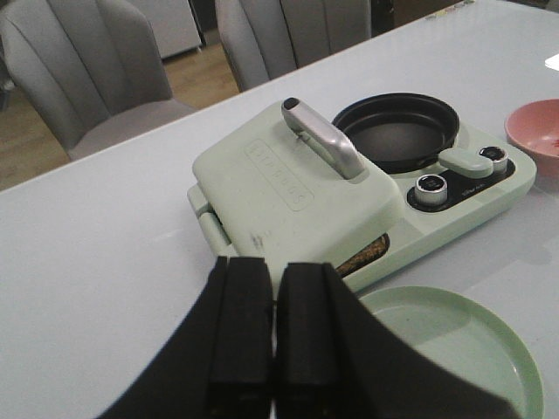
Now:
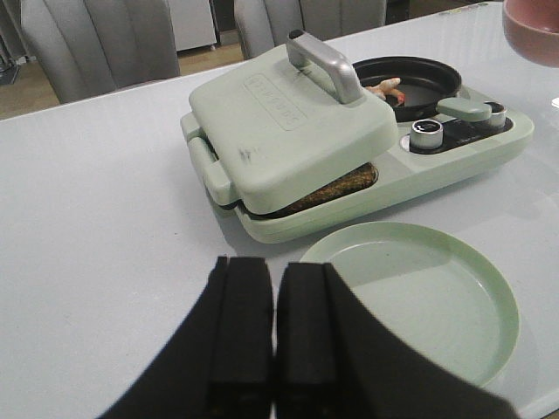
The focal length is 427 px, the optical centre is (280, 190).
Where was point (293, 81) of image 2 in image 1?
[294, 150]
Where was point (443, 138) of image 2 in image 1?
[448, 193]
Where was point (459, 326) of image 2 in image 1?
hidden
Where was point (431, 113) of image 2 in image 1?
[432, 160]
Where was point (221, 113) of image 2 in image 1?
[227, 188]
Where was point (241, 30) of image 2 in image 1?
[228, 51]
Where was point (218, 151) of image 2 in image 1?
[230, 233]
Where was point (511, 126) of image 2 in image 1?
[513, 169]
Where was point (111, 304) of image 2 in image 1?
hidden
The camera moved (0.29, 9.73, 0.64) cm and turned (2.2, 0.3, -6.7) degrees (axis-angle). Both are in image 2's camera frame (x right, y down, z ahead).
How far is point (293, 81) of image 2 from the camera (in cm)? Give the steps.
Match in image 1: (294, 150)
Lens distortion: small
Corrected for the turn = (294, 150) rotated by (-2.2, -0.3, 6.7) degrees = (295, 168)
Disparity in y = 168 - 81 = 87 px
Pixels from centre = 168 - 190 = -22 px
Depth = (focal length * move down - pixels from centre * move ahead) / disparity = (427 * 9.73 - (-22) * 0.64) / 87 = (4154.71 - (-14.08)) / 87 = 4168.79 / 87 = 47.9 cm
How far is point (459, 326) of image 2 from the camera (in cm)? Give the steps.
Match in image 1: hidden, so can't triangulate
Depth ≈ 35.0 cm
